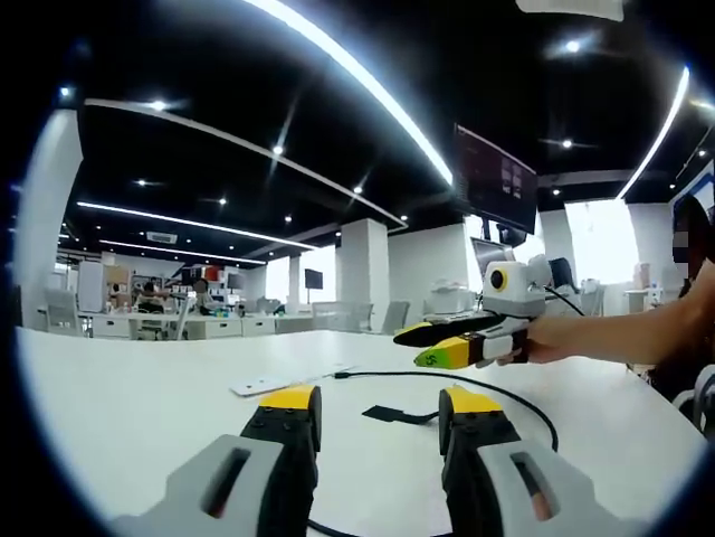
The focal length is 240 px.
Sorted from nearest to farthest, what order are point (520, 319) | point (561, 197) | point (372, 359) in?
point (520, 319) → point (372, 359) → point (561, 197)

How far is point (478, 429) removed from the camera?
64mm

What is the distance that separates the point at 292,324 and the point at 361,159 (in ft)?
7.66

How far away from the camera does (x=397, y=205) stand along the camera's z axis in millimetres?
4273

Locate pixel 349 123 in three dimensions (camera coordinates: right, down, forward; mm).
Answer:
(-321, -1763, 2306)

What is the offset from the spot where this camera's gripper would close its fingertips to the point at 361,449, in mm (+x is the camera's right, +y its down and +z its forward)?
(-12, 117, 60)

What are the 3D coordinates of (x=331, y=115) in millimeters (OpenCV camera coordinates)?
(-510, -1791, 2160)

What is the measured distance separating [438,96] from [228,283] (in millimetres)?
4849

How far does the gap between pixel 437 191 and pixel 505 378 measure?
390.3 centimetres

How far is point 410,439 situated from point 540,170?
13.058ft

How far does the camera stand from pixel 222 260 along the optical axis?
595.9 cm

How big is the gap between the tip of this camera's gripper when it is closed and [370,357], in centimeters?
50.0

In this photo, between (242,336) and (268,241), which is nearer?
(242,336)

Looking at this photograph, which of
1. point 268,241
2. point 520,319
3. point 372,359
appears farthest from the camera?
point 268,241

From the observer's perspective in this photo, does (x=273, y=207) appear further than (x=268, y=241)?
No

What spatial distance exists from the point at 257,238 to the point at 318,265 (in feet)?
5.99

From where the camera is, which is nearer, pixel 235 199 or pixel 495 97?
pixel 495 97

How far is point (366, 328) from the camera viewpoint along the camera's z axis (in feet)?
11.26

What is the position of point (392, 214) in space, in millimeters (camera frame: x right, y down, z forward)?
(311, -1218, 4530)

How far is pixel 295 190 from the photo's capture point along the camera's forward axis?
365.2 centimetres

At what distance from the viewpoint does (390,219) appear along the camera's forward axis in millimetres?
4805

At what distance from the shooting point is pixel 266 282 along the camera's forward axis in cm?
639.3

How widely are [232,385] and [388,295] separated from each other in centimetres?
429.2

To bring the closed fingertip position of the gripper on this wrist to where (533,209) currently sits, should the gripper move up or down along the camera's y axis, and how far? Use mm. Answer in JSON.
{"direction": "up", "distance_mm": 390}

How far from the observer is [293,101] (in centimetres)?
185.8

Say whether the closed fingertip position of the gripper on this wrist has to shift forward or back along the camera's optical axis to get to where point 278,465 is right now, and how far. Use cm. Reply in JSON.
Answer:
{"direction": "back", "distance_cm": 8.1}

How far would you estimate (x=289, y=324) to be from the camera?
2.49m
